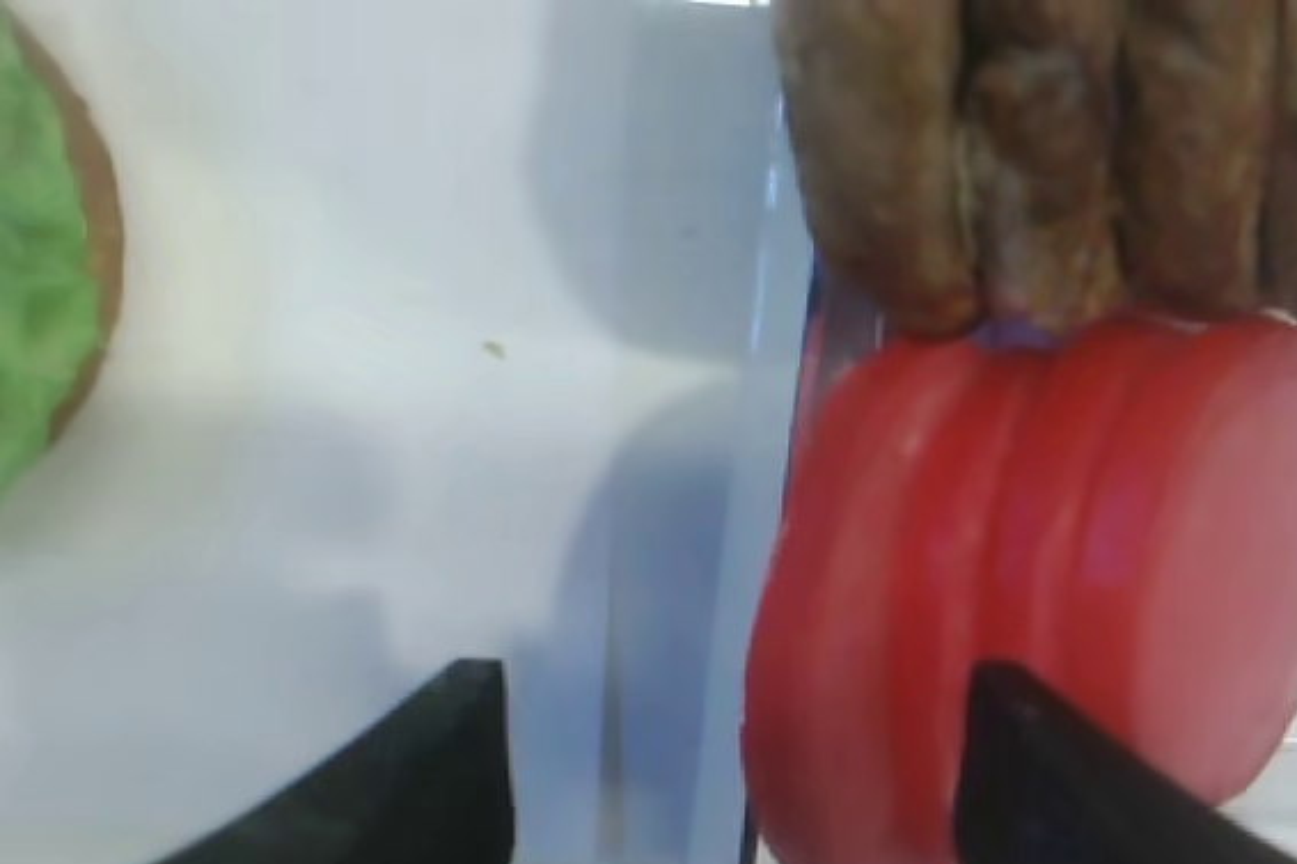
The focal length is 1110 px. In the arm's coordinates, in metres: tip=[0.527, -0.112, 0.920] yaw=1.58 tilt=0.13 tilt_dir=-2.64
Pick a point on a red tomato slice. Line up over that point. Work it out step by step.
Red tomato slice: at (842, 814)
Where the gripper would land: (738, 711)
Gap right in the image ≈ 0.013 m
Gap up in the image ≈ -0.015 m
Image right, in the arm's axes = (cos(yaw), sin(yaw)) = (cos(1.58), sin(1.58)) = (-0.009, 1.000)
Image up, in the arm's axes = (-sin(yaw), cos(yaw)) = (-1.000, -0.009)
Move = gap right * image right + gap up * image up = 0.013 * (-0.009, 1.000) + (-0.015) * (-1.000, -0.009) = (0.015, 0.013) m
Target = tip + move = (0.527, -0.112) + (0.015, 0.013) = (0.542, -0.099) m
Length of the move = sqrt(0.015^2 + 0.013^2) = 0.01985 m
Lined up to begin with (within 0.02 m)? 0.01985 < 0.02, so yes
